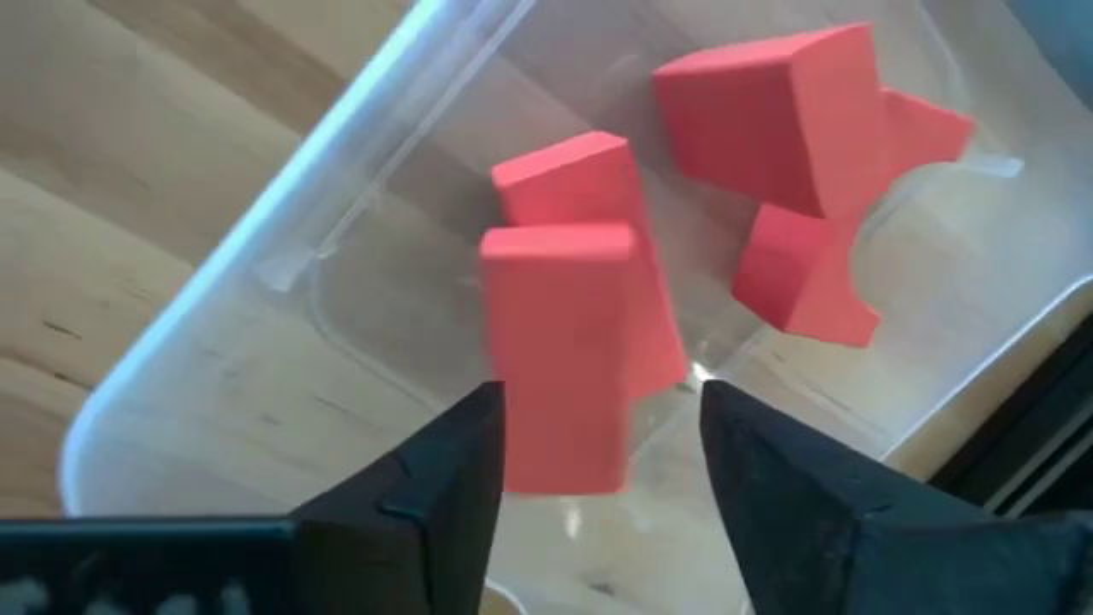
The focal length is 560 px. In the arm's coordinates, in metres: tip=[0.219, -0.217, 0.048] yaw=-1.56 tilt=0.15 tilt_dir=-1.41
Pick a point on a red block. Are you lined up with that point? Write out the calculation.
Red block: pixel (564, 349)
Spot straight below the gripper: (602, 386)
Gap right in the image ≈ -0.008 m
Gap up in the image ≈ 0.008 m
Image right, in the arm's axes = (cos(yaw), sin(yaw)) = (cos(-1.56), sin(-1.56)) = (0.011, -1.000)
Image up, in the arm's axes = (-sin(yaw), cos(yaw)) = (1.000, 0.011)
Move = gap right · image right + gap up · image up = -0.008 · (0.011, -1.000) + 0.008 · (1.000, 0.011) = (0.008, 0.008) m
Target = tip + move = (0.219, -0.217) + (0.008, 0.008) = (0.227, -0.209) m
Distance to move = √(0.008² + 0.008²) = 0.011 m
Lined up (within 0.02 m)? 0.011 < 0.02, so yes
